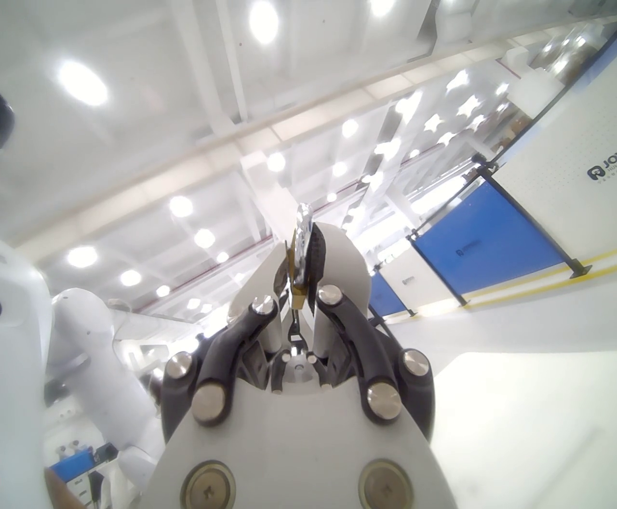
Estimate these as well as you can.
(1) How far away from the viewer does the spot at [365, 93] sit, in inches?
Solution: Roughly 147 inches.
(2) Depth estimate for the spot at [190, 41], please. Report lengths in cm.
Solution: Looks like 228 centimeters.
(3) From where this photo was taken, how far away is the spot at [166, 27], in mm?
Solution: The depth is 2103 millimeters.
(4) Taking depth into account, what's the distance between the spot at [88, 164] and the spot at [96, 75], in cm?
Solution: My estimate is 106 centimeters.
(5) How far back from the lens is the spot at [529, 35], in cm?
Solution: It's roughly 446 centimeters from the lens.
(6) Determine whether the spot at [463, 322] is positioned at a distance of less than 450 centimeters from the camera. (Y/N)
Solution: Y
